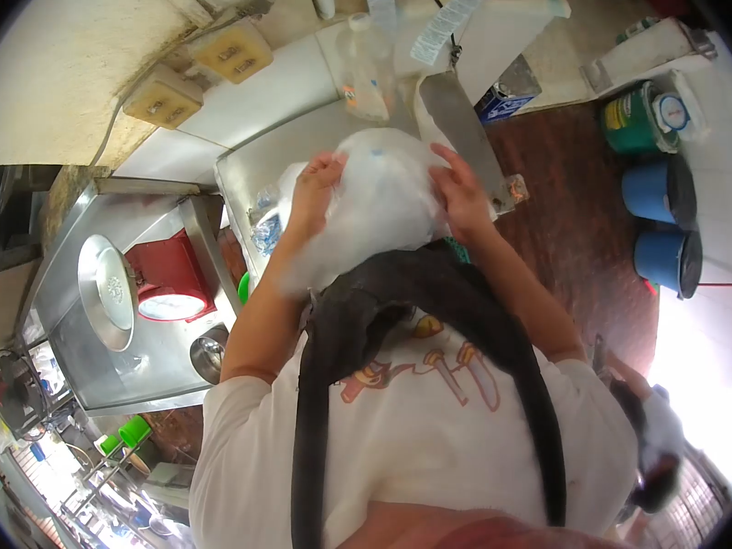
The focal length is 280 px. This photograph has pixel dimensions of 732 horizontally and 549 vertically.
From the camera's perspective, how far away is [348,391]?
213 mm

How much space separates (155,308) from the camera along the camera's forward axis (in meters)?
0.622

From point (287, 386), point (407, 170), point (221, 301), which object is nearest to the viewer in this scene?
point (287, 386)

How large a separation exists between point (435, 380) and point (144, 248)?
2.255 feet

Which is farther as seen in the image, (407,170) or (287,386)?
(407,170)

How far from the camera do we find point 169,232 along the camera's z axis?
68.5 centimetres

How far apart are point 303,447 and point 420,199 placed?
27.8 centimetres

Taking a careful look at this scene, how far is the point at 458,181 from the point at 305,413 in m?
0.349

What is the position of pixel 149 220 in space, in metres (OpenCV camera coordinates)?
(-0.759, -0.192, 0.766)

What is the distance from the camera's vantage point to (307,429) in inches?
7.37

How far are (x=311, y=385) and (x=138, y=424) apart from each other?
2.921m

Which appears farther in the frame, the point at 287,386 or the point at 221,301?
the point at 221,301

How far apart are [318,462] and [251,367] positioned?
0.747 ft

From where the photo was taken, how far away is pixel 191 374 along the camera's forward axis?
2.685 ft

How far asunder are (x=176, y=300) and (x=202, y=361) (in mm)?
212

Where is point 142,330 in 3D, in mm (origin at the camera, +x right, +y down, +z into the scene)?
(-853, 213, 814)

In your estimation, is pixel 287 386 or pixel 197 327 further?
pixel 197 327

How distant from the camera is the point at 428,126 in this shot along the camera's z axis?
23.30 inches

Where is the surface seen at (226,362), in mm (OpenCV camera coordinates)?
(-201, 127, 360)

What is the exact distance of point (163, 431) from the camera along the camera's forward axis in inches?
78.03

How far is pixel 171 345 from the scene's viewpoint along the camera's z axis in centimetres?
80.5

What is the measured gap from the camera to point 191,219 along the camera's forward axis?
26.43 inches

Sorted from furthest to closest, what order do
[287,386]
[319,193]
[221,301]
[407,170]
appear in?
[221,301], [319,193], [407,170], [287,386]
